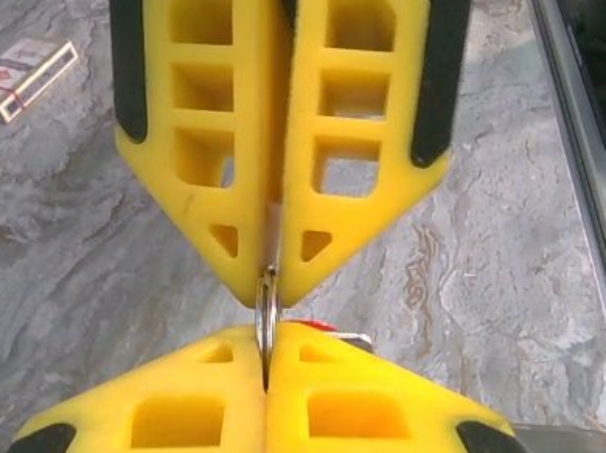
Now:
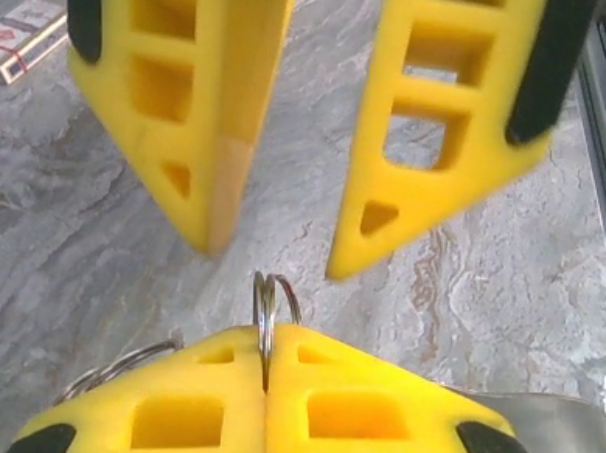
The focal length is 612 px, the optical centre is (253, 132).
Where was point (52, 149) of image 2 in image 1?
[53, 182]
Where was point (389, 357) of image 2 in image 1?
[386, 356]
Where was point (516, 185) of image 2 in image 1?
[497, 185]
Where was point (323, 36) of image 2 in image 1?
hidden
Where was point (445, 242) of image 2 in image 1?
[433, 244]
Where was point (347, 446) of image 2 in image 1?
on the gripper
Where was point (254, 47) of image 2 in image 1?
moved
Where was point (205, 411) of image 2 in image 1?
on the gripper
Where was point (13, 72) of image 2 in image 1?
[11, 110]
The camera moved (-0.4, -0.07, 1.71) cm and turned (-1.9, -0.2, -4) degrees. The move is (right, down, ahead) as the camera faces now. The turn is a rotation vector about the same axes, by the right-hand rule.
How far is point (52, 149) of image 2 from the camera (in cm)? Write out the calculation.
Match in image 1: (53, 182)
Lens distortion: small
Without the rotation = (53, 182) rotated by (1.9, 0.2, 4) degrees = (53, 148)
Shift in x = 53 - 52 = 1 px, too small to triangulate
Depth by eye: about 40.4 cm
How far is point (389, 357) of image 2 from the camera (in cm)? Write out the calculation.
Match in image 1: (386, 356)
Lens distortion: small
Without the rotation = (386, 356) rotated by (1.9, 0.2, 4) degrees = (372, 342)
Shift in x = 372 - 389 = -17 px
Pixels from centre = 372 - 253 = 119 px
Depth = (focal length * move right - pixels from centre * move ahead) / shift = (612 * (-0.4) - 119 * 1.71) / (-17) = (-244.8 - 203.49) / (-17) = -448.29 / (-17) = 26.4 cm
